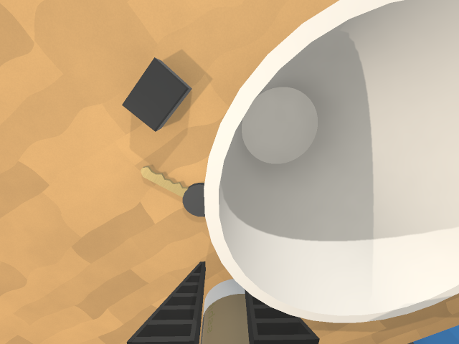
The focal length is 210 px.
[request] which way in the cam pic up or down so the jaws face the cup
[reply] up
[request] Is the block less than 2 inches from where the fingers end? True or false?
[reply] false
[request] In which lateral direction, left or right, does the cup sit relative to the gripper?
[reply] right
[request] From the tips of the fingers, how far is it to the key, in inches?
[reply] 2 inches
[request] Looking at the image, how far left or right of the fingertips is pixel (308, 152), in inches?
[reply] 2 inches right
